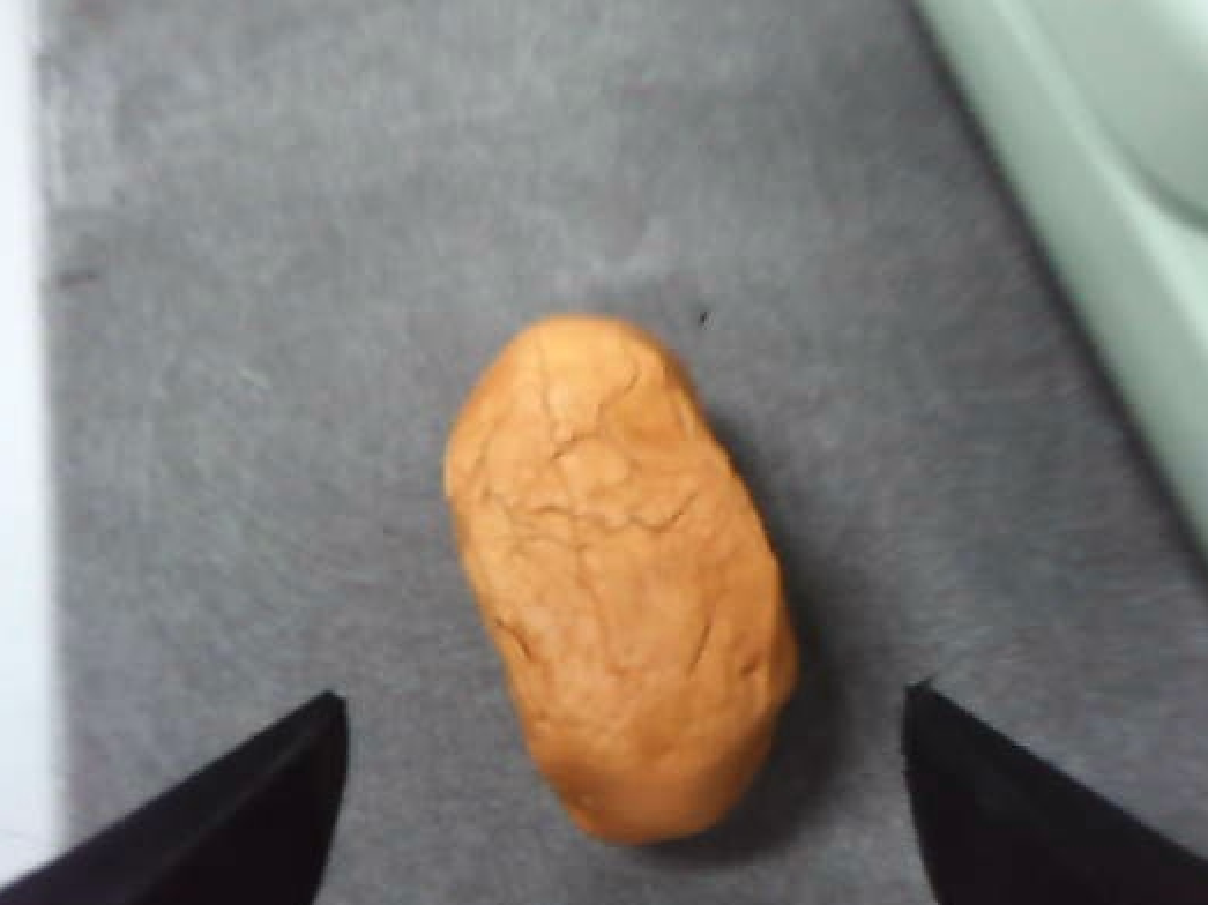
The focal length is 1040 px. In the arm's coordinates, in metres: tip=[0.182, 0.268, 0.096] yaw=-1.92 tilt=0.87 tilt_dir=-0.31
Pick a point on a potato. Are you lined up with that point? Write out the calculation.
Potato: at (622, 571)
Spot straight below the gripper: (637, 785)
Gap right in the image: about -0.002 m
Gap up in the image: about 0.029 m
Image right, in the arm's axes = (cos(yaw), sin(yaw)) = (cos(-1.92), sin(-1.92)) = (-0.342, -0.940)
Image up, in the arm's axes = (-sin(yaw), cos(yaw)) = (0.940, -0.342)
Move = gap right * image right + gap up * image up = -0.002 * (-0.342, -0.940) + 0.029 * (0.940, -0.342) = (0.028, -0.008) m
Goal = tip + move = (0.182, 0.268) + (0.028, -0.008) = (0.210, 0.260) m
Distance to move = sqrt(0.028^2 + (-0.008)^2) = 0.029 m
Lined up (within 0.02 m)? 0.029 >= 0.02, so no
